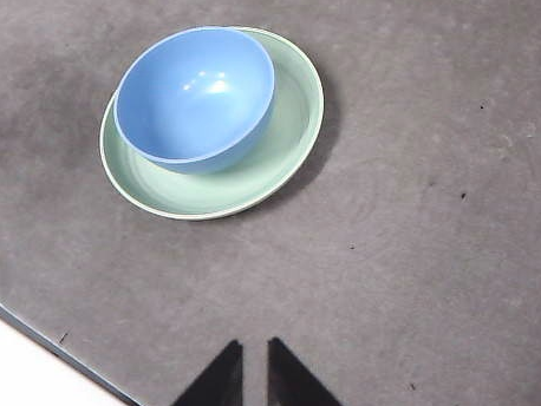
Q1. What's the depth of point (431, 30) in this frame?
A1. Around 48.5 cm

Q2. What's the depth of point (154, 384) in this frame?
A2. Around 38.4 cm

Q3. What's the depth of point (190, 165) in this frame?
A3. Around 40.5 cm

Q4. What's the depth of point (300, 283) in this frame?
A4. Around 39.8 cm

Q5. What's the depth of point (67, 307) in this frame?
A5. Around 42.6 cm

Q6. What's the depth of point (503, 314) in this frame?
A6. Around 36.1 cm

